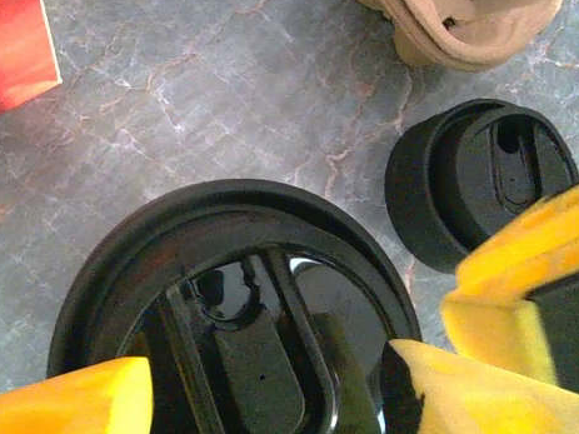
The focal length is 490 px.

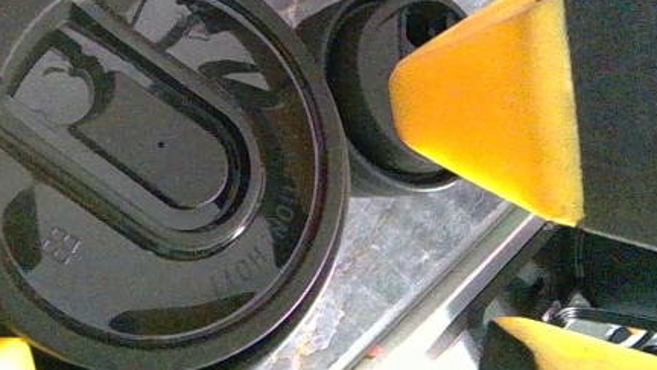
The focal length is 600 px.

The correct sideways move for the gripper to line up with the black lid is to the left.
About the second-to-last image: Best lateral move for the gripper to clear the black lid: left.
